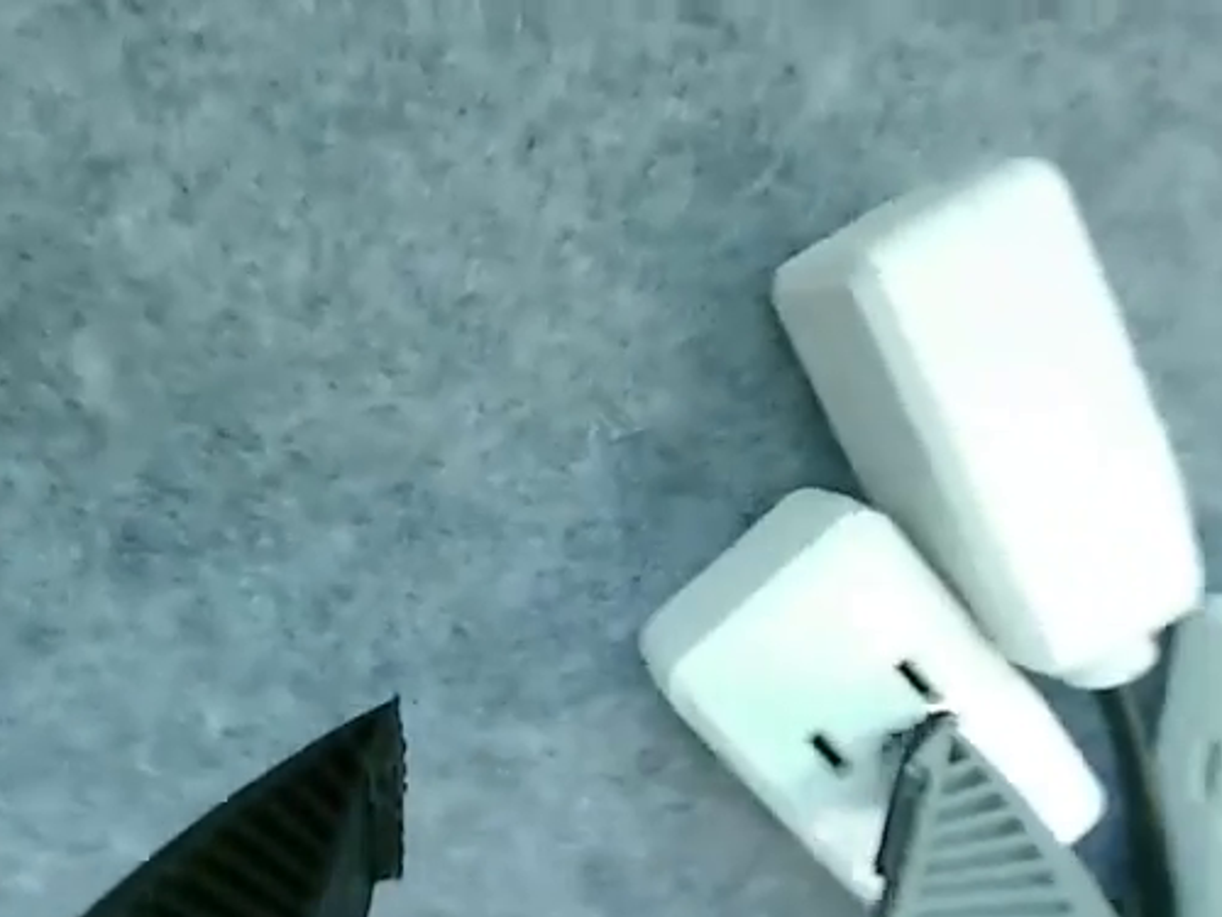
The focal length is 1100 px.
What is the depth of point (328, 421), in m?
0.133
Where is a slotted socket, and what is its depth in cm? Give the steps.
Pixel: (805, 671)
Edges: (765, 809), (975, 630)
Apparent span = √((975 - 765)² + (809 - 630)²) = 276 px
True span ≈ 3.1 cm
Distance = focal length × true span / apparent span = 1100 × 3.1 / 276 = 12.4 cm
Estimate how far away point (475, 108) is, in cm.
12.5
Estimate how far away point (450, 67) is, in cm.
12.4
